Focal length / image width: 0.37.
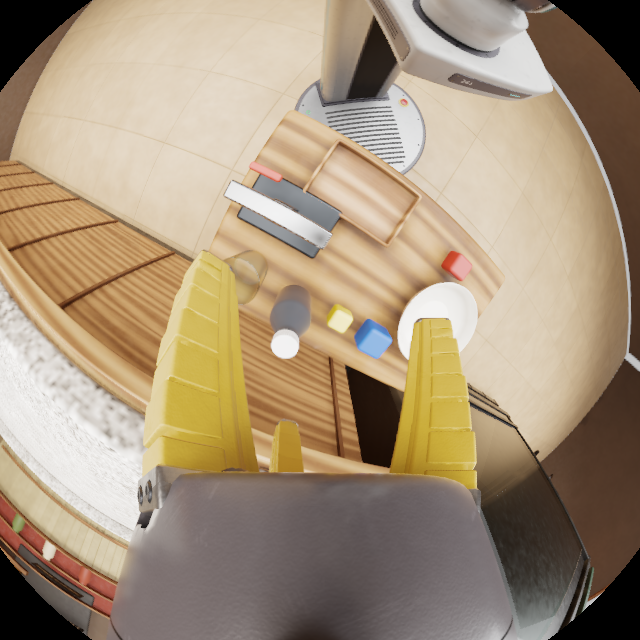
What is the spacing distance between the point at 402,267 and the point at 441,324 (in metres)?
0.352

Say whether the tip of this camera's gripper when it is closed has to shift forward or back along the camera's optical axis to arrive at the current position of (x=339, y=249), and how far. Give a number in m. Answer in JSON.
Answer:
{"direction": "forward", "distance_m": 0.282}

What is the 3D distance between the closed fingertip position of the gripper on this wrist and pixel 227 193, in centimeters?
22.0

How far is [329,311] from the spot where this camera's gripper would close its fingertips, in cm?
33.8

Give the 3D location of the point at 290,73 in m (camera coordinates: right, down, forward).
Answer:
(-0.154, -1.287, 0.746)

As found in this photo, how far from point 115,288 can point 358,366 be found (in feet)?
2.823

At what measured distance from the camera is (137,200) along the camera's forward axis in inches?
39.05

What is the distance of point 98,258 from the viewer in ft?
2.164

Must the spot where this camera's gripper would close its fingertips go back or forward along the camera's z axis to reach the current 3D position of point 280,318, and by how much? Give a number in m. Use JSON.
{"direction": "forward", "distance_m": 0.205}

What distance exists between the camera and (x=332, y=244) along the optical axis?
1.354 feet

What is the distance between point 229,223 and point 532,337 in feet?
7.678

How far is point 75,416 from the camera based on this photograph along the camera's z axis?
6.66 inches

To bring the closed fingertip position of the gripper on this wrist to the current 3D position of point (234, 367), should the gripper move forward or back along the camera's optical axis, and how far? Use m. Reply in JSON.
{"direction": "back", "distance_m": 0.068}

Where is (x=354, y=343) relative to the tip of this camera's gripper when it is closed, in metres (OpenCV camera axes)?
(0.079, 0.032, 0.369)

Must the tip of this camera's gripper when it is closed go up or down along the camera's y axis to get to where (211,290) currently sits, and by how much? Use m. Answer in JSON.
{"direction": "up", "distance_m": 0.029}

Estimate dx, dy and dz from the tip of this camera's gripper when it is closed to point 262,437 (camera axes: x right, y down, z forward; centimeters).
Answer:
(-8.3, 16.1, 18.9)

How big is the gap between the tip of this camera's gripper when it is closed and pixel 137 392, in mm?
286

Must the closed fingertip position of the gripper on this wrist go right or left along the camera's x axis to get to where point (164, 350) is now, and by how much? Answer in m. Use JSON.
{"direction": "left", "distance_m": 0.039}

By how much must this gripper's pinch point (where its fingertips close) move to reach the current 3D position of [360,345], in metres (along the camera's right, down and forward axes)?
(0.082, 0.030, 0.310)

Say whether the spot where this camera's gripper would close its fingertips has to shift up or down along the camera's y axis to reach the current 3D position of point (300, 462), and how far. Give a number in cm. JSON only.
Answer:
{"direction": "down", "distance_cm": 5.6}
